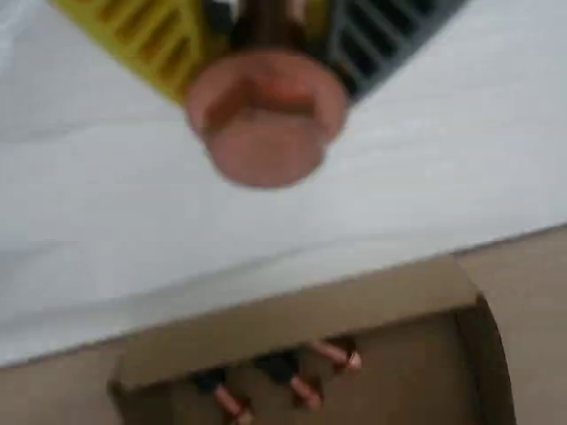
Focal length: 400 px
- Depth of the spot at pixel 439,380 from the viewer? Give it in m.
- About 0.327 meters.
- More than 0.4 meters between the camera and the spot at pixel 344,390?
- No.
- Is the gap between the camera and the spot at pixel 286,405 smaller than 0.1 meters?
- No.
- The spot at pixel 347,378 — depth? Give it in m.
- About 0.339 meters.
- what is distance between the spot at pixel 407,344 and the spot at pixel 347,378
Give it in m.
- About 0.058 meters.
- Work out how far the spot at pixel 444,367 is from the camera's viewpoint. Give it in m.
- About 0.330 meters.
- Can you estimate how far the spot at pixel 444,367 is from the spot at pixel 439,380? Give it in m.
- About 0.011 meters.
